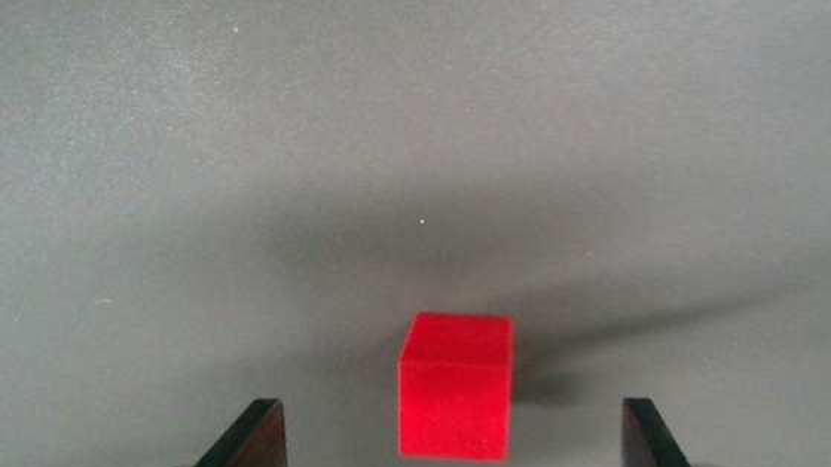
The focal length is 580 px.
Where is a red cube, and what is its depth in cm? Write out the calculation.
Position in the image: (455, 387)
Edge pixels: (450, 460), (458, 316)
Apparent span = √((458 − 450)² + (460 − 316)²) = 144 px
Real span ≈ 4.6 cm
Distance = focal length × real span ÷ apparent span = 580 × 4.6 ÷ 144 = 18.5 cm
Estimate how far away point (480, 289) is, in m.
0.203
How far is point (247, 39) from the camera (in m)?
0.185
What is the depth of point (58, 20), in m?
0.186
